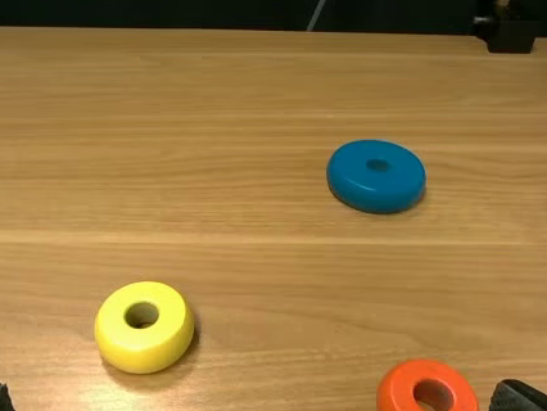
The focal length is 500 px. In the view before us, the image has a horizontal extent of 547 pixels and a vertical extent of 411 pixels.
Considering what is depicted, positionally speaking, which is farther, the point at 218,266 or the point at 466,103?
the point at 466,103

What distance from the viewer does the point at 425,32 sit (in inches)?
25.68

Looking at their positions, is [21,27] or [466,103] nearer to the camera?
[466,103]

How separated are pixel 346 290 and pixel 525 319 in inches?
3.83

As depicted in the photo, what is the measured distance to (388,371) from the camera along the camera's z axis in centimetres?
24.3

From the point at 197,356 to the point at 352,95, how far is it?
1.003 feet

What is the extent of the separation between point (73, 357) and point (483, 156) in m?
0.327

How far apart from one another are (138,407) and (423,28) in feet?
1.902

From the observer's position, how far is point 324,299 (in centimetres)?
27.7

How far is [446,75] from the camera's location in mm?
515

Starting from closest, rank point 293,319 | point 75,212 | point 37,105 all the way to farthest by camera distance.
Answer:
point 293,319 < point 75,212 < point 37,105

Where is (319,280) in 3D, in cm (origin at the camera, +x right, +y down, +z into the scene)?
(2.6, 4.3, 28.8)

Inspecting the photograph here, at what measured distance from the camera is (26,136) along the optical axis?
15.38 inches

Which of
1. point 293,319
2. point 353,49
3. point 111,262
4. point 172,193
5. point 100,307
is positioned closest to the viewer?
point 100,307

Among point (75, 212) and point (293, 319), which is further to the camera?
point (75, 212)

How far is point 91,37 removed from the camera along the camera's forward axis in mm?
551

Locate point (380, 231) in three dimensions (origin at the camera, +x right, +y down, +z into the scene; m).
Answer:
(0.068, 0.017, 0.324)

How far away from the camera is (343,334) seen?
0.259 metres

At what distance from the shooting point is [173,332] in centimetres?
23.0

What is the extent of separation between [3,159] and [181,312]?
0.721 ft

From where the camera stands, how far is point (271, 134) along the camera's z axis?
410 mm

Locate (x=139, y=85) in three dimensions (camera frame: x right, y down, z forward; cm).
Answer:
(-12.4, -11.1, 46.6)

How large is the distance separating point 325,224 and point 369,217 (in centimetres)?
3.0
